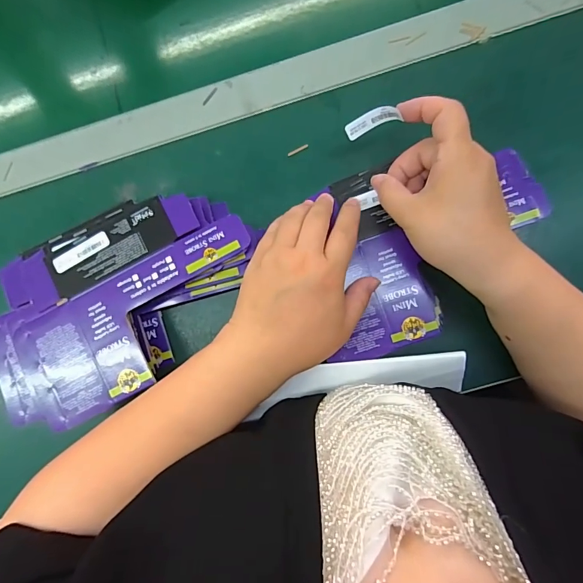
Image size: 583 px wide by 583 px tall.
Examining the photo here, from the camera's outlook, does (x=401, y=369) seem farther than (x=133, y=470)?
Yes

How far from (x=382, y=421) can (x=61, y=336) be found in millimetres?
262

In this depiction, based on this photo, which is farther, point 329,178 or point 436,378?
point 329,178

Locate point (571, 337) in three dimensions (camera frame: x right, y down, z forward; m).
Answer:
(0.189, 0.031, 0.267)

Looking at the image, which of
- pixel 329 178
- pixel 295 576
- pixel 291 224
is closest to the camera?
pixel 295 576

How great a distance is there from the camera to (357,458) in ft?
0.755

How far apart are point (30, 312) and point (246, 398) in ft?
0.679

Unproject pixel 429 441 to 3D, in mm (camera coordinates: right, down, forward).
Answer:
(79, 86, 226)

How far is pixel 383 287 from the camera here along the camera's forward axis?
1.087 ft

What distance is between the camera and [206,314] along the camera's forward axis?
37.3 cm

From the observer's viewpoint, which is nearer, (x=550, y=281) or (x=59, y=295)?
(x=550, y=281)

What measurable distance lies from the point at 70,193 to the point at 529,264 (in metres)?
0.398

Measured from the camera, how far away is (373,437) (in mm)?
240

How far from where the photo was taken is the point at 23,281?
34.3 centimetres

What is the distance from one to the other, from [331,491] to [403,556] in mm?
45

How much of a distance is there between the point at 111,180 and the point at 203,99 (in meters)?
0.117

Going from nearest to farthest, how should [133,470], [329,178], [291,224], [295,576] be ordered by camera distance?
[295,576] → [133,470] → [291,224] → [329,178]

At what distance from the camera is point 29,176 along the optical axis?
0.382m

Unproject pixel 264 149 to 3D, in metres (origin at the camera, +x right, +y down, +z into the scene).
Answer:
(-0.025, -0.133, 0.370)

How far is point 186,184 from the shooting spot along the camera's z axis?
14.69 inches

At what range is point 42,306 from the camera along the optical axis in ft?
1.096

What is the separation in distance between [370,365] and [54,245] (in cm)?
28.6

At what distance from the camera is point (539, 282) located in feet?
0.886
